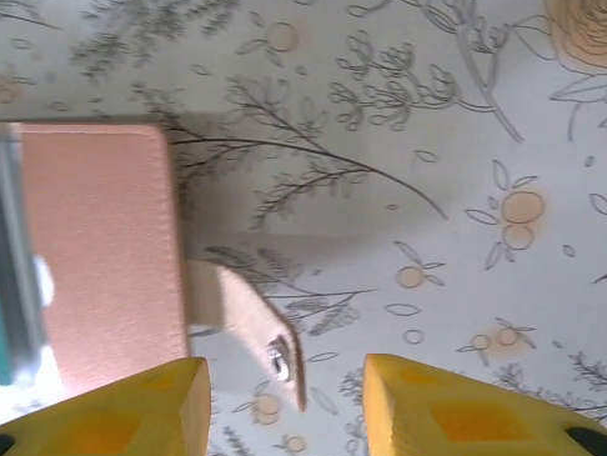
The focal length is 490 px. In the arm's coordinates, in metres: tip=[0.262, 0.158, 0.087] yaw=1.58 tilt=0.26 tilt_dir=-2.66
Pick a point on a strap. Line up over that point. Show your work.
Strap: at (254, 325)
Where the gripper would land: (310, 250)
Gap right in the image: about -0.018 m
Gap up in the image: about -0.021 m
Image right, in the arm's axes = (cos(yaw), sin(yaw)) = (cos(1.58), sin(1.58)) = (-0.009, 1.000)
Image up, in the arm's axes = (-sin(yaw), cos(yaw)) = (-1.000, -0.009)
Move = gap right * image right + gap up * image up = -0.018 * (-0.009, 1.000) + (-0.021) * (-1.000, -0.009) = (0.021, -0.018) m
Target = tip + move = (0.262, 0.158) + (0.021, -0.018) = (0.283, 0.140) m
Distance to move = sqrt(0.021^2 + (-0.018)^2) = 0.028 m
Lined up before the move (within 0.02 m)? 0.028 >= 0.02, so no
